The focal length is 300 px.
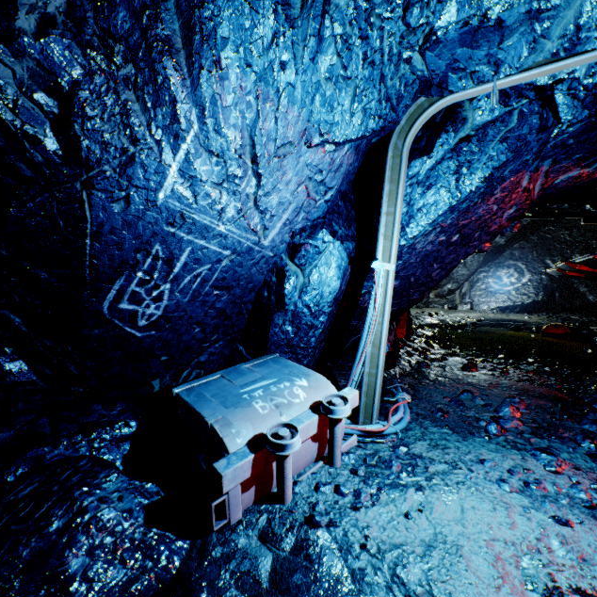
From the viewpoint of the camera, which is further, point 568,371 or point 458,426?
point 568,371

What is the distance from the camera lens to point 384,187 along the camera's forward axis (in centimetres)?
339

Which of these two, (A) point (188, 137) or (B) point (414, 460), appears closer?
(A) point (188, 137)

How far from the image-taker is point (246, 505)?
7.73 ft

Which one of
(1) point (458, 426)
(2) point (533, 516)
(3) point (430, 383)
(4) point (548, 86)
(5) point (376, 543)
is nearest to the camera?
(5) point (376, 543)

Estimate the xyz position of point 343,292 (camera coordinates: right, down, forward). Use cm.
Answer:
(61, -9, 413)

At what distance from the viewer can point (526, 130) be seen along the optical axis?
3012 millimetres

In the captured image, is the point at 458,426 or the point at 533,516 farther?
the point at 458,426

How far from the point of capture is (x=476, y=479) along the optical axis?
107 inches

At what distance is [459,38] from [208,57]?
2.06m

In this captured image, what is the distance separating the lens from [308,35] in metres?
2.24

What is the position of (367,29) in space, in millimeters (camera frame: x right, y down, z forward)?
(544, -2114, 2367)

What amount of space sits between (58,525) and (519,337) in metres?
12.8

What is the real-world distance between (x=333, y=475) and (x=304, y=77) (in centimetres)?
342

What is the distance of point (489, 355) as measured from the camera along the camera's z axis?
7916 mm

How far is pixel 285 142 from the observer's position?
272 centimetres

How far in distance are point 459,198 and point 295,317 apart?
230cm

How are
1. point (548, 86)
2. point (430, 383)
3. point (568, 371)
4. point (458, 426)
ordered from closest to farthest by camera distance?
point (548, 86) → point (458, 426) → point (430, 383) → point (568, 371)

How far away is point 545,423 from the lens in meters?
3.82

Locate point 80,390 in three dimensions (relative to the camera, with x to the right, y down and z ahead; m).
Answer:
(-2.24, 0.94, 3.09)

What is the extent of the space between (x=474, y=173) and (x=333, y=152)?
153 centimetres

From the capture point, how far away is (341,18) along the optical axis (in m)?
2.26

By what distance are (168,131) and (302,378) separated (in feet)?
8.25
